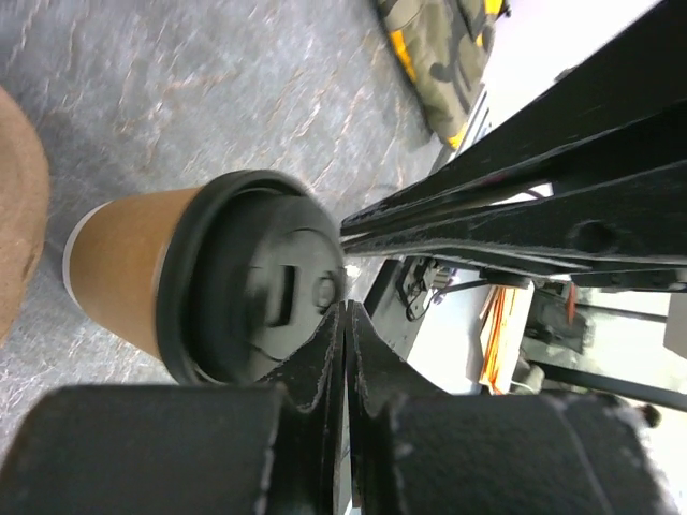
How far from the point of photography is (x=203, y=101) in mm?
233

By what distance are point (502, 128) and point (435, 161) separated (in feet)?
1.439

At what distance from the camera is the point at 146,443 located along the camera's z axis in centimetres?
3.1

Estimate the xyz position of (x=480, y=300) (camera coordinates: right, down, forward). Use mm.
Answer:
(244, 78, 785)

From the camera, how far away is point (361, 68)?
1.195 ft

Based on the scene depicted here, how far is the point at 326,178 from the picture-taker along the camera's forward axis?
0.340 meters

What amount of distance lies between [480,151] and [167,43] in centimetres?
18.0

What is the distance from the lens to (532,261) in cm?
12.6

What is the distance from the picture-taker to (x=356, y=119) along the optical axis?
36.7cm

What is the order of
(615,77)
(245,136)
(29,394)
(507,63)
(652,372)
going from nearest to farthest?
(615,77) < (29,394) < (245,136) < (507,63) < (652,372)

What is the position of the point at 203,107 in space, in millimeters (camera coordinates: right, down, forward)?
(-81, -84, 233)

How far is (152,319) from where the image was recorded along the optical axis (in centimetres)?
12.2

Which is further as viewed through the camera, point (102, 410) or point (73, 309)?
point (73, 309)

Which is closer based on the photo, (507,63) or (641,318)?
(507,63)

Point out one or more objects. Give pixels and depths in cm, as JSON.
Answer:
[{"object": "cup", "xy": [118, 269], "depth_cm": 13.8}, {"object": "black lid", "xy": [259, 291], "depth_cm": 12.5}]

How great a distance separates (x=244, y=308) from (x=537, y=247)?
0.262 feet

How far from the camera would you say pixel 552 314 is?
12.821 ft

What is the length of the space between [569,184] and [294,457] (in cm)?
10.1
